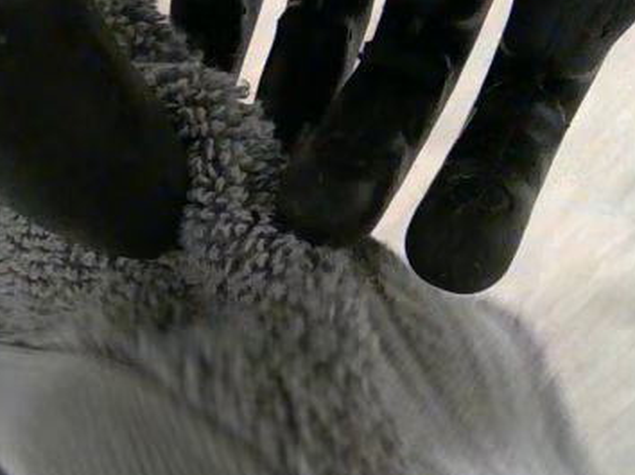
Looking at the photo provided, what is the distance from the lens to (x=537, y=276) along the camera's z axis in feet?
1.889

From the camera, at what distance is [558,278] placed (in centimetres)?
57.2

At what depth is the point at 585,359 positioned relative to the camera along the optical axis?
0.544m

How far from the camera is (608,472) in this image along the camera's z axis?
0.509 metres

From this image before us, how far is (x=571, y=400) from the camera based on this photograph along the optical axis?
0.532 metres

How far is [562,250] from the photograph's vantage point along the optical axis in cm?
58.0

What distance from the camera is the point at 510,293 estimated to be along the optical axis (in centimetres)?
57.7

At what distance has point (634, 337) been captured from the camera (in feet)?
1.792
